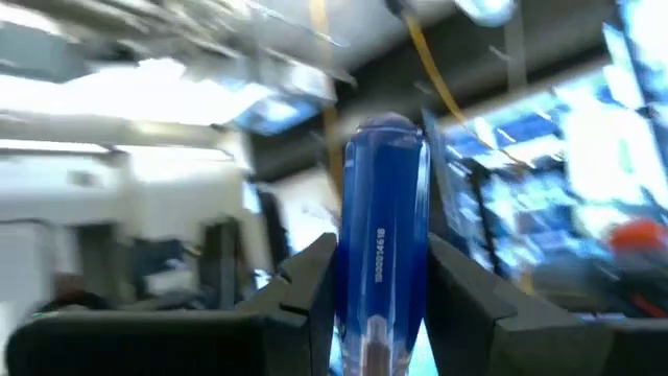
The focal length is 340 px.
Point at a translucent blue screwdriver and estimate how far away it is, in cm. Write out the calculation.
Position in the image: (383, 210)
Opposite edges: (338, 242), (426, 247)
Size in the image = √((426 - 338)² + (247 - 242)²) = 88 px
Actual size ≈ 2.3 cm
Distance = focal length · actual size / size in the image = 340 · 2.3 / 88 = 8.9 cm
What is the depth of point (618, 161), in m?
2.559
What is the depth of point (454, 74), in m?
3.352
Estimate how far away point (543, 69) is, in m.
2.952
